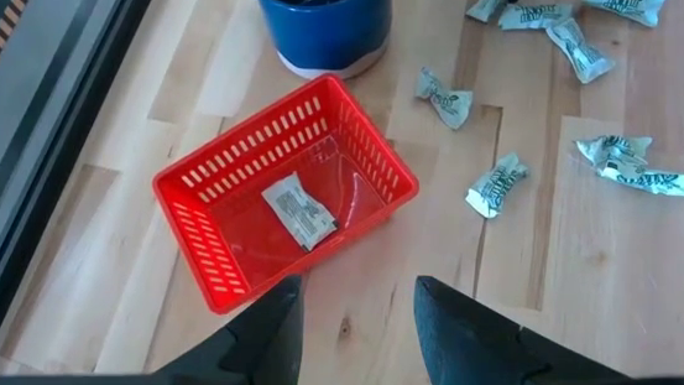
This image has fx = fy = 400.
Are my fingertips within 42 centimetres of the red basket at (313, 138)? Yes.
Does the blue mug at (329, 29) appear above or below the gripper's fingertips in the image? Above.
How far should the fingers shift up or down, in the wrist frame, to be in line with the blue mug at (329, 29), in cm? up: 8.9
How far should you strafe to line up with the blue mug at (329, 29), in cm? left: 0.7
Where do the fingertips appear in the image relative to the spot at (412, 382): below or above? Above.
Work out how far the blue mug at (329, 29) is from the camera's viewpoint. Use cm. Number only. 28.8
